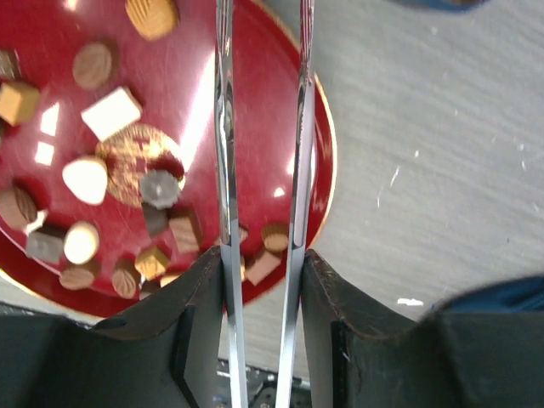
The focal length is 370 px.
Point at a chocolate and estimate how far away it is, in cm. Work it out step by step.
Position in the image: (16, 207)
Opposite edges: (2, 190), (29, 223)
Apparent span = √((29 - 2)² + (223 - 190)²) = 43 px
True span ≈ 3.1 cm
Depth = focal length · true span / apparent span = 370 · 3.1 / 43 = 26.7 cm
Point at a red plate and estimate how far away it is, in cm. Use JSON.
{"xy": [43, 29], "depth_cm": 24.0}
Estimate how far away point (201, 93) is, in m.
0.266
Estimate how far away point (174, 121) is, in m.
0.275
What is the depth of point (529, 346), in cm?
3.2
